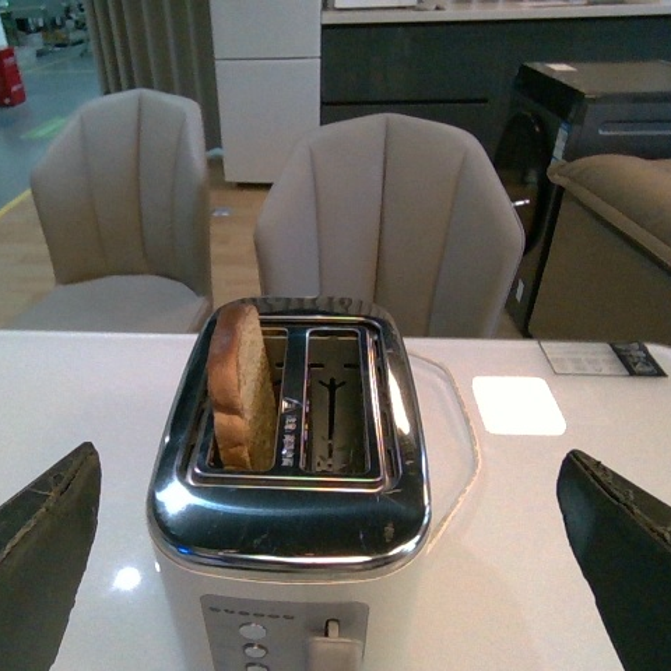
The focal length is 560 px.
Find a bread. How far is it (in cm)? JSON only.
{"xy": [241, 385], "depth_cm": 33.4}
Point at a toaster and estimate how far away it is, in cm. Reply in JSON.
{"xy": [287, 566], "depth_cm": 26.6}
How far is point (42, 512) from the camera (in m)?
0.079
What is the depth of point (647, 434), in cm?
59.7
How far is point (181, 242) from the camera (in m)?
1.429
